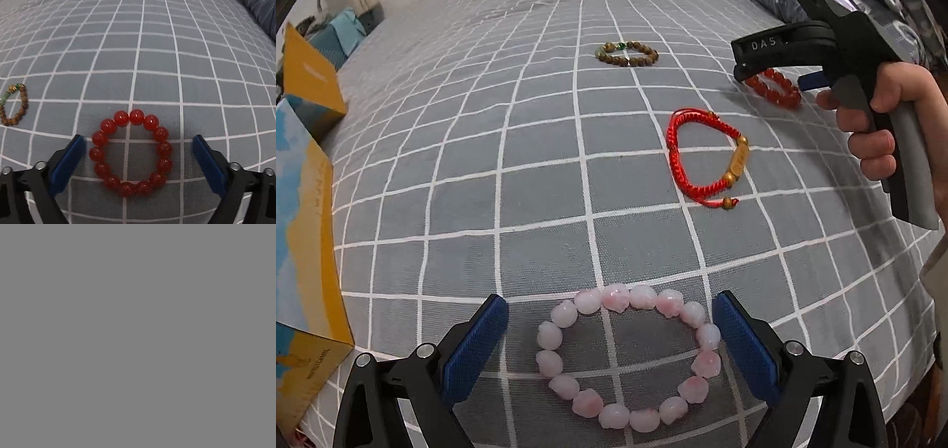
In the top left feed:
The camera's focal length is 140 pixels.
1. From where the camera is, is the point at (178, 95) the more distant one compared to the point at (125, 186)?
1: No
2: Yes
2
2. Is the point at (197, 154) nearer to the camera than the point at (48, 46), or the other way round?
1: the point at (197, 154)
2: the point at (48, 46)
1
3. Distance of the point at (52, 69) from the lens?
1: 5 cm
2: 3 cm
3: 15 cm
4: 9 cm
3
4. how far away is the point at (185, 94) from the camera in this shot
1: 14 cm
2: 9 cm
1
